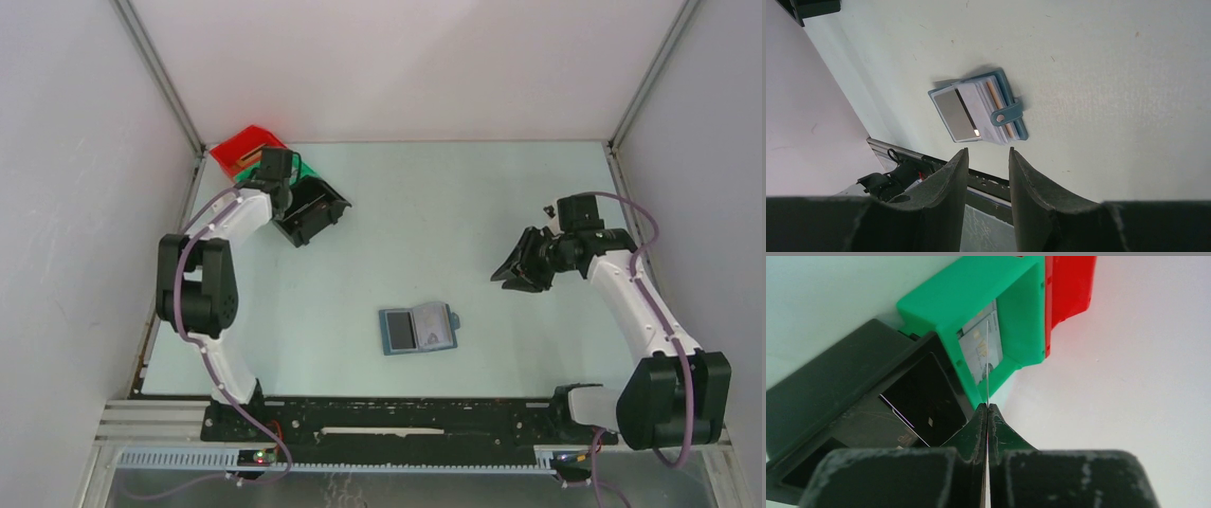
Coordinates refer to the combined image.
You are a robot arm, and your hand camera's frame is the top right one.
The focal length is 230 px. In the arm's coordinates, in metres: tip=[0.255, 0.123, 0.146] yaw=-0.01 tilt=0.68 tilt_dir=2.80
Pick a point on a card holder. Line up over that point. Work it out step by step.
Card holder: pixel (978, 112)
Where the gripper would land: (1068, 76)
Error right in the image ~ -0.106 m
Error up in the image ~ -0.080 m
Image right, in the arm's axes = (cos(yaw), sin(yaw)) = (cos(-0.01), sin(-0.01)) = (1.000, -0.010)
Image up, in the arm's axes = (-sin(yaw), cos(yaw)) = (0.010, 1.000)
Move = error right * image right + error up * image up = -0.106 * (1.000, -0.010) + (-0.080) * (0.010, 1.000) = (-0.107, -0.079) m
Target = tip + move = (0.255, 0.123) + (-0.107, -0.079) = (0.148, 0.044) m
Length of the move = sqrt((-0.107)**2 + (-0.079)**2) = 0.133 m
Lined up already (within 0.02 m)? 0.133 >= 0.02, so no
